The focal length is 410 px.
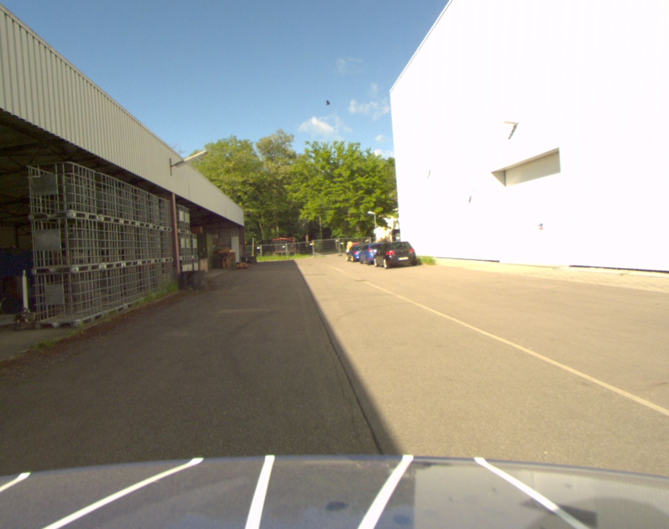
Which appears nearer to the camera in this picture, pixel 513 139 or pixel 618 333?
pixel 618 333

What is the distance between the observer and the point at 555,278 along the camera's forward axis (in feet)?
46.3

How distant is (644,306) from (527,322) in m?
2.46

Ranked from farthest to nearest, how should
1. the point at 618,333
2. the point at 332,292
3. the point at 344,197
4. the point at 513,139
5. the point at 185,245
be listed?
the point at 344,197 > the point at 513,139 > the point at 185,245 > the point at 332,292 > the point at 618,333

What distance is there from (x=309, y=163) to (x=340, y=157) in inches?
164

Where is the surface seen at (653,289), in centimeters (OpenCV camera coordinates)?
(713, 55, 1072)

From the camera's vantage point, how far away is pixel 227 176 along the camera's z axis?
4694 cm

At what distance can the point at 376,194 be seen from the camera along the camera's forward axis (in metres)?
50.7

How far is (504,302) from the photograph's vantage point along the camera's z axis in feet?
34.8

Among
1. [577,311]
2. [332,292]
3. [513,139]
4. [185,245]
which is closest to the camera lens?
[577,311]

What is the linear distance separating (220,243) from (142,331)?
2626 centimetres

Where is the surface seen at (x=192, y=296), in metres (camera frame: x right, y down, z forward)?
(-5.18, 1.15, 14.05)

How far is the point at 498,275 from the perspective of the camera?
16.5 m

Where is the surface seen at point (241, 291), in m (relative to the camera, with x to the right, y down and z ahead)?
(-3.73, 1.04, 15.54)

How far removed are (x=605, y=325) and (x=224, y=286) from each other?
45.3ft

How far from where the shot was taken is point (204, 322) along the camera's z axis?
9.25 meters

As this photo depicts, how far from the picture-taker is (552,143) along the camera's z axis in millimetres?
16255

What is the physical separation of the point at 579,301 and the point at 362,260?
68.1 ft

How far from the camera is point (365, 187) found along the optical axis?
172 ft

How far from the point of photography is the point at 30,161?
1293cm

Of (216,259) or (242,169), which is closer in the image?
(216,259)

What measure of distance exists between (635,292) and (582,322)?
3567mm

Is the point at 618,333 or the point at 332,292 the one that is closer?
the point at 618,333
